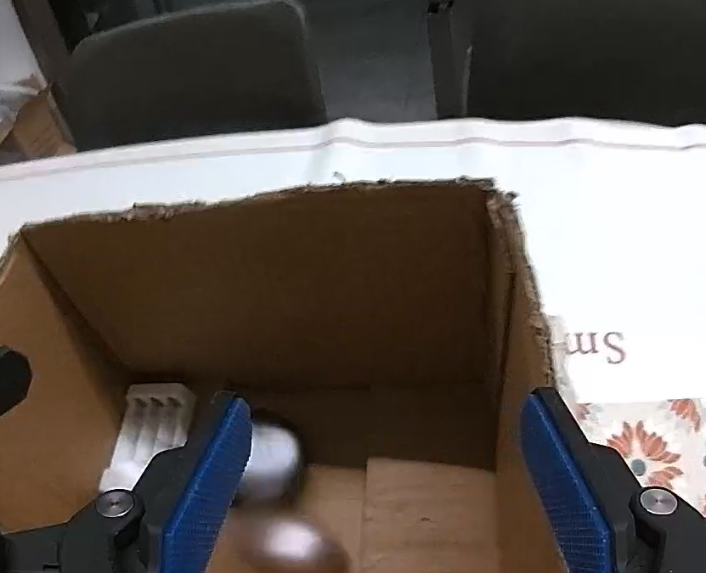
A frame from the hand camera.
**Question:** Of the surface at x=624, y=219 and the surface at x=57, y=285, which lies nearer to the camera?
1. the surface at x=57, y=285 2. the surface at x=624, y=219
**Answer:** 1.

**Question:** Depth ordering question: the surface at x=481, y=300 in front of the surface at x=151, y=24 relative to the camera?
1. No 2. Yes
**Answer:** 2.

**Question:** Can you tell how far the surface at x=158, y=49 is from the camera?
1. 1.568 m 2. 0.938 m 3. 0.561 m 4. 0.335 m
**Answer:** 3.

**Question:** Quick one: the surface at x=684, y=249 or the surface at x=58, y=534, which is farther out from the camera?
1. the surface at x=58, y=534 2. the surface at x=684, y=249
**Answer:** 2.

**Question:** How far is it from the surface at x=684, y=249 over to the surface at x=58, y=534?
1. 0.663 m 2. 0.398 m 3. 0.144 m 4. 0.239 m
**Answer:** 2.

